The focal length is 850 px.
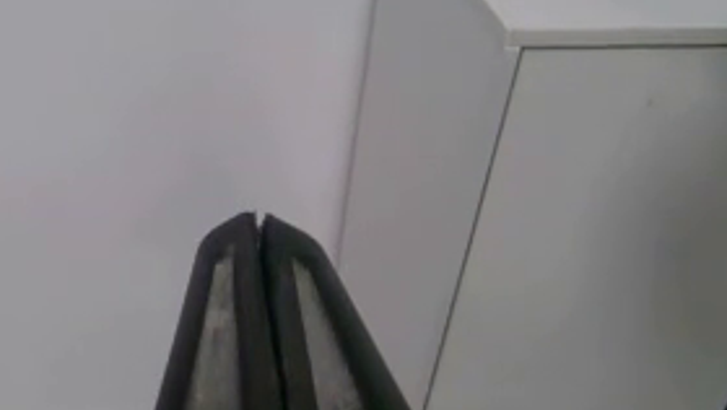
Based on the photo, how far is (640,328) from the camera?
2.110 ft

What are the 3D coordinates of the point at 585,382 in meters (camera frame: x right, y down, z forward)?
(0.161, 0.133, 0.670)

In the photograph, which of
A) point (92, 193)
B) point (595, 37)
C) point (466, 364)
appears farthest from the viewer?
point (92, 193)

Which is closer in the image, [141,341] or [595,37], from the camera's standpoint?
[595,37]

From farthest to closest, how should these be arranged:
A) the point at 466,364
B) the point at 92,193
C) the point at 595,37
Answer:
the point at 92,193
the point at 466,364
the point at 595,37

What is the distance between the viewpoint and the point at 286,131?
0.814m

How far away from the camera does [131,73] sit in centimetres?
74.7

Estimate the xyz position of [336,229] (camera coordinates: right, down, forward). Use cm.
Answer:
(-3.0, 2.6, 89.3)

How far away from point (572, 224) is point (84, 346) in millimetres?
587

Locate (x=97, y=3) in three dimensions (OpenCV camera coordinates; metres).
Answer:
(-0.220, -0.168, 0.702)

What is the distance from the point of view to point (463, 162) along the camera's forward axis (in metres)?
0.561

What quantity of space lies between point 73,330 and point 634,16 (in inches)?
25.86

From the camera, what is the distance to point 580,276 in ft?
1.950

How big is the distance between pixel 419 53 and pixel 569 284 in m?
0.191

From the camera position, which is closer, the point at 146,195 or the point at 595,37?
the point at 595,37

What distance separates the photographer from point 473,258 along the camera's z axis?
56.0 cm

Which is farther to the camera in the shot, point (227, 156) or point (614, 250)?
point (227, 156)

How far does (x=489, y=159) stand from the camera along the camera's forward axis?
52.0 cm

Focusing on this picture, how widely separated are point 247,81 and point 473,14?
29.0 cm

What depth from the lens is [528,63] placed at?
0.487 meters

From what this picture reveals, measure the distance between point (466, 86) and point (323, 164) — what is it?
0.312 metres

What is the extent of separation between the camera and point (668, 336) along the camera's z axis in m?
0.657
